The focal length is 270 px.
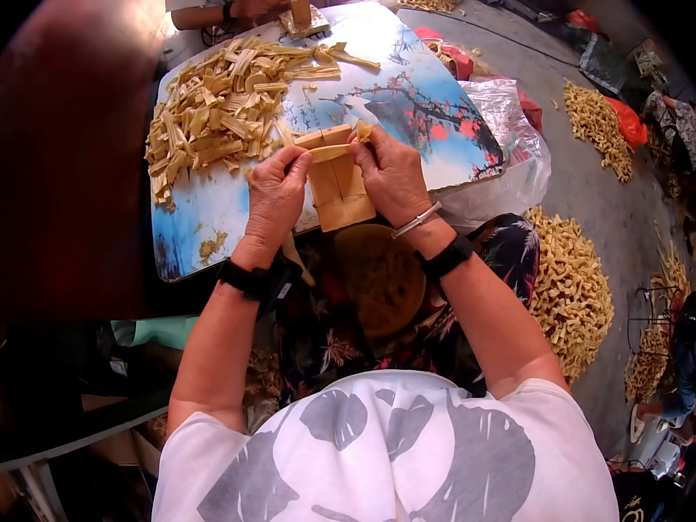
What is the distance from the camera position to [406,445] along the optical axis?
197mm

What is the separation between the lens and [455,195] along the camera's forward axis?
43.3 centimetres

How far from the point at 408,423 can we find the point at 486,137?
0.422 m

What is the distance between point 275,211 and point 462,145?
0.297 metres

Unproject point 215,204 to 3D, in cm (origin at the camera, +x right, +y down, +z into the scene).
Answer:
(-20.2, -9.1, 37.3)

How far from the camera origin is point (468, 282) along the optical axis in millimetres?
261

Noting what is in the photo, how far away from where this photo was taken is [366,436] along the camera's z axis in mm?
203

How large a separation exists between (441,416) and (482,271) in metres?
0.155

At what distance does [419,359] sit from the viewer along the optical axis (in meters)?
0.441

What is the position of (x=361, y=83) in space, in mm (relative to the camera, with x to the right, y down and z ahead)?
(27, -308, 389)

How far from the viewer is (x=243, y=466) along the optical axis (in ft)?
0.564

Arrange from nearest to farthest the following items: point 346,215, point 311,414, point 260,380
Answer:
point 311,414 < point 346,215 < point 260,380

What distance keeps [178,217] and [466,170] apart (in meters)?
0.455

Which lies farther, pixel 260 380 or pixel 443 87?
pixel 260 380

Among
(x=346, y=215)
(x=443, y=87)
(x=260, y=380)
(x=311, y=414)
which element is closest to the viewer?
(x=311, y=414)

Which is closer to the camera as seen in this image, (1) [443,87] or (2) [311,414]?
(2) [311,414]

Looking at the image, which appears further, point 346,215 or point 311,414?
point 346,215

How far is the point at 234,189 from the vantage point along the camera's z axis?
1.230ft

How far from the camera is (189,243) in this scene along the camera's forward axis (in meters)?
0.366

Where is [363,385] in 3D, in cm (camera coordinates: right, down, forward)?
(2.0, 14.8, 29.6)

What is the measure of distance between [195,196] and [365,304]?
16.90 inches

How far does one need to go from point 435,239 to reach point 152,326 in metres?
0.668

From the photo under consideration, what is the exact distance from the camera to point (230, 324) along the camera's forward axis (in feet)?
0.838
